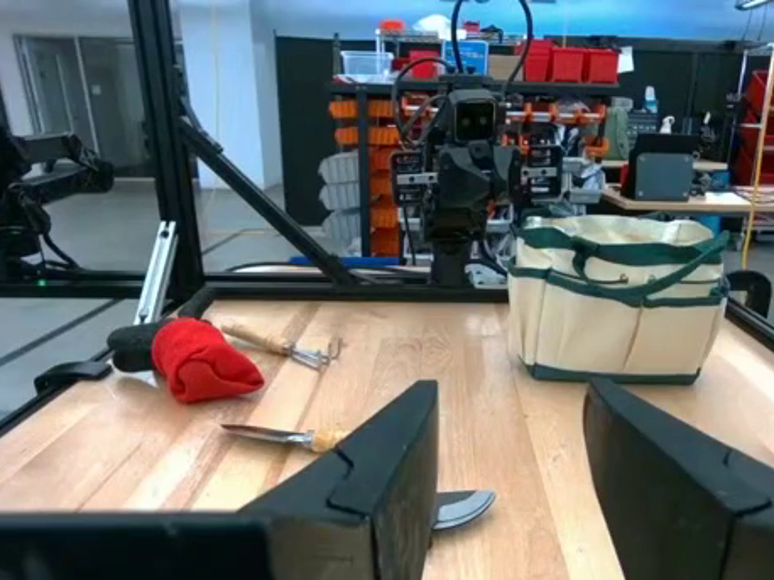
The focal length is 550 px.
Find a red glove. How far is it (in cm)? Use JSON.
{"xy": [210, 372], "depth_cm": 46.6}
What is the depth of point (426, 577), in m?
0.30
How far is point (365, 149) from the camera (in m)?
2.61
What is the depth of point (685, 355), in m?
0.51
